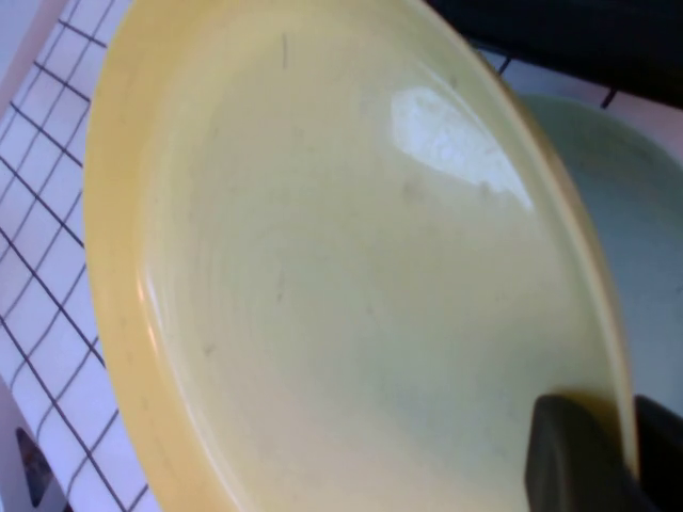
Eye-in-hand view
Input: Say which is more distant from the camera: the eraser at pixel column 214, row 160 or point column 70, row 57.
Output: I don't see an eraser.
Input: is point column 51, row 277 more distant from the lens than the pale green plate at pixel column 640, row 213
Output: yes
